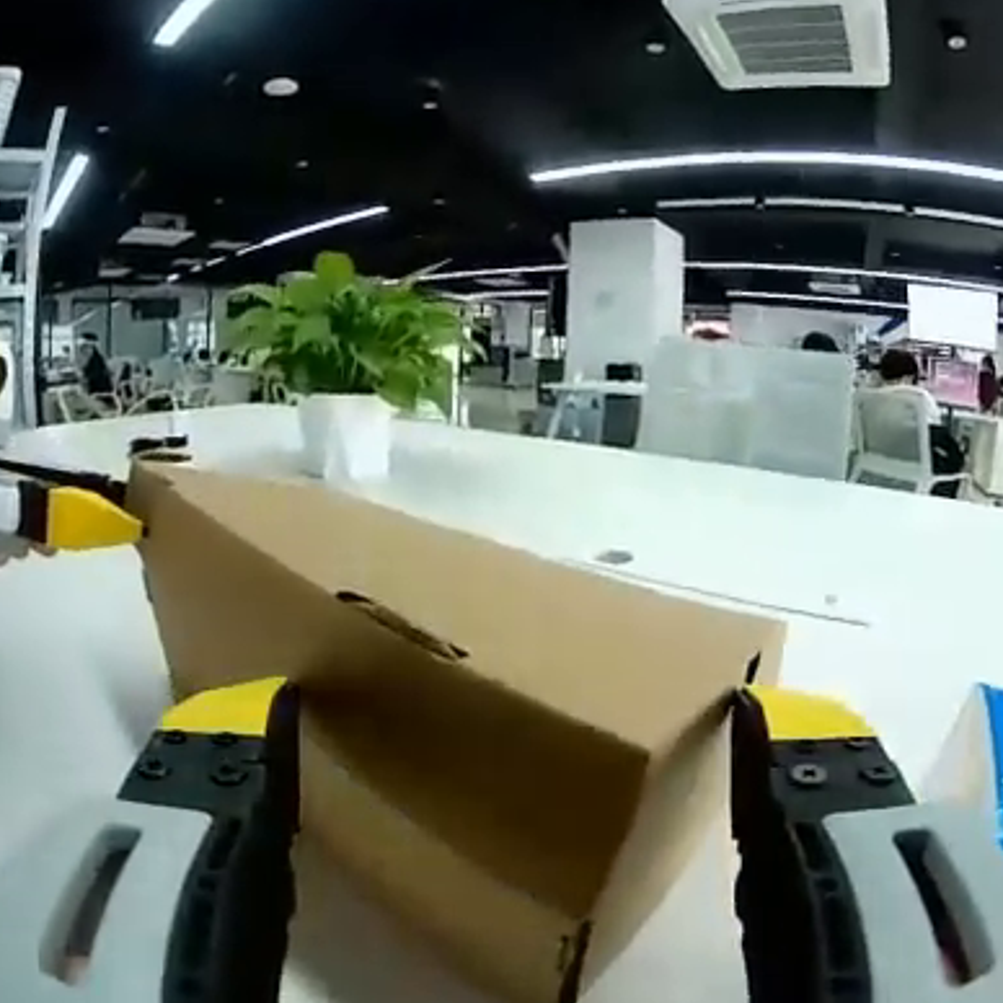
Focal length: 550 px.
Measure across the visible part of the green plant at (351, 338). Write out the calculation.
Real size ~ 16.7 cm
Edge pixels: (343, 392), (361, 276)
Size in pixels = sqrt((361 - 343)**2 + (392 - 276)**2) = 117 px
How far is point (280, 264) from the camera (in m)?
5.61
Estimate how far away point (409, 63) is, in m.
2.50
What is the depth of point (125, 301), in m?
4.85
